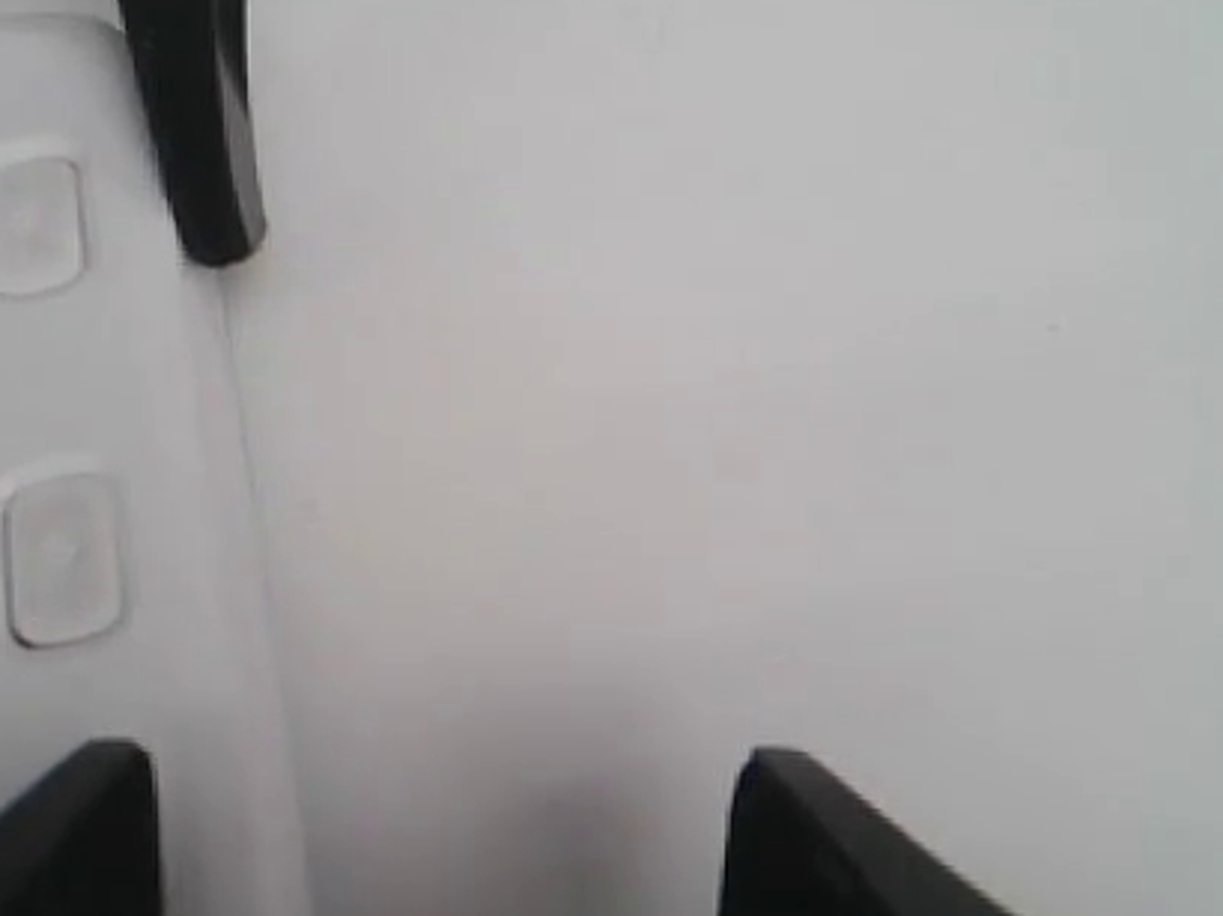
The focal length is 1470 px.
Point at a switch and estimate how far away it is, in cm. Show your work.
Pixel: (58, 520)
Edges: (7, 564), (117, 557)
Span in the image = sqrt((117 - 7)^2 + (564 - 557)^2) = 110 px
Real span ≈ 1.1 cm
Depth = focal length * real span / span in the image = 1470 * 1.1 / 110 = 14.7 cm
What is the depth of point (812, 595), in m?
0.17
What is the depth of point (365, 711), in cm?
16.7
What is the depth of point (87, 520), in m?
0.15
